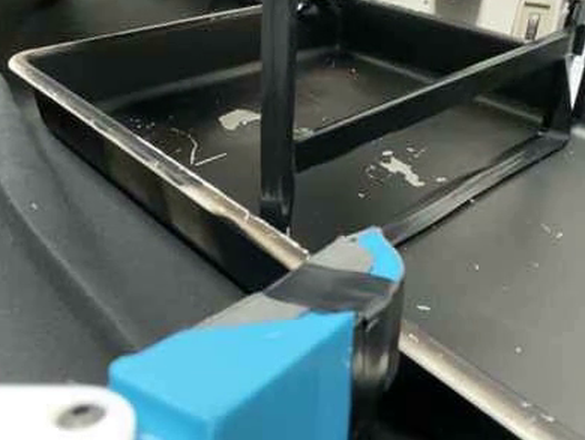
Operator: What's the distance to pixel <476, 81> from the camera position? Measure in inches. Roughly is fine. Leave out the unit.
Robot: 13
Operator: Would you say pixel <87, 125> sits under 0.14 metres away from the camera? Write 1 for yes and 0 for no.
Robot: 0
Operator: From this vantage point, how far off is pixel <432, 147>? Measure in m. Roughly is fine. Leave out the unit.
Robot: 0.41
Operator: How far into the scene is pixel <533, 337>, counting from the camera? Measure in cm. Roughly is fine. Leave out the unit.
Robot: 27
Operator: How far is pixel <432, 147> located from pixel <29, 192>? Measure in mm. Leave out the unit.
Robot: 232
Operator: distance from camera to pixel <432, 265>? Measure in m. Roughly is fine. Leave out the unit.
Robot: 0.31
